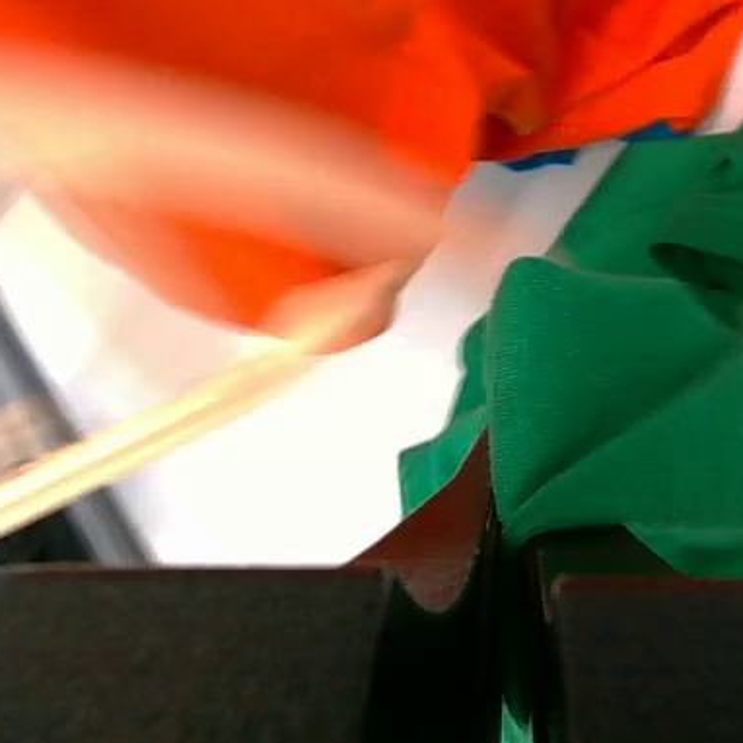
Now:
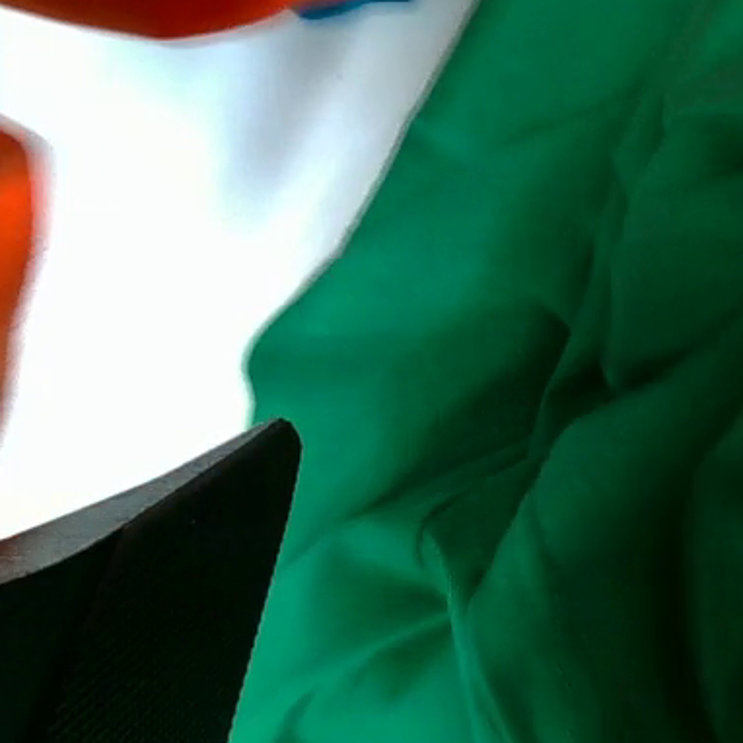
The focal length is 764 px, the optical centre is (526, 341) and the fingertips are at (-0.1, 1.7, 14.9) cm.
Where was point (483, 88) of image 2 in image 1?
[614, 201]
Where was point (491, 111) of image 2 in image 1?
[617, 211]
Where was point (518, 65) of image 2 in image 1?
[632, 190]
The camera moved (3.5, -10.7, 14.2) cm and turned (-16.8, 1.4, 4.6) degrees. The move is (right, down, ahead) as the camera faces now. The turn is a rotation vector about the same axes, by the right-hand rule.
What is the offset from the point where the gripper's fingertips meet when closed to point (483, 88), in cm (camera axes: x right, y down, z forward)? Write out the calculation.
Same point in image 1: (614, 201)
Lens distortion: small
Corrected for the turn = (614, 201) rotated by (16.8, -1.4, -4.6) degrees = (581, -57)
Shift in y = -57 - 88 = -145 px
Pixels from centre = -57 - 341 = -398 px
Depth = (focal length * move down - pixels from centre * move ahead) / shift = (764 * (-10.7) - (-398) * 14.2) / (-145) = (-8174.8 - (-5651.6)) / (-145) = -2523.2 / (-145) = 17.4 cm
Right of the camera = (x - centre x) * depth / focal length = (483 - 526) * 17.4 / 764 = -1.0 cm
Down from the camera = (y - centre y) * depth / focal length = (88 - 341) * 17.4 / 764 = -5.8 cm
From the fingertips = (right, down, depth) - fingertips = (-1.0, -5.8, 17.4) - (-0.1, 1.7, 14.9) = (-0.9, -7.5, 2.5) cm
Between the fingers? no
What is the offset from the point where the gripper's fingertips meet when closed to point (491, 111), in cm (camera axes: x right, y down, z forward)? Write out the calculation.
Same point in image 1: (617, 211)
Lens distortion: small
Corrected for the turn = (617, 211) rotated by (16.8, -1.4, -4.6) degrees = (585, -45)
Shift in y = -45 - 111 = -156 px
Pixels from centre = -45 - 341 = -386 px
Depth = (focal length * move down - pixels from centre * move ahead) / shift = (764 * (-10.7) - (-386) * 14.2) / (-156) = (-8174.8 - (-5481.2)) / (-156) = -2693.6 / (-156) = 17.3 cm
Right of the camera = (x - centre x) * depth / focal length = (491 - 526) * 17.3 / 764 = -0.8 cm
Down from the camera = (y - centre y) * depth / focal length = (111 - 341) * 17.3 / 764 = -5.2 cm
From the fingertips = (right, down, depth) - fingertips = (-0.8, -5.2, 17.3) - (-0.1, 1.7, 14.9) = (-0.7, -6.9, 2.4) cm
Between the fingers? no
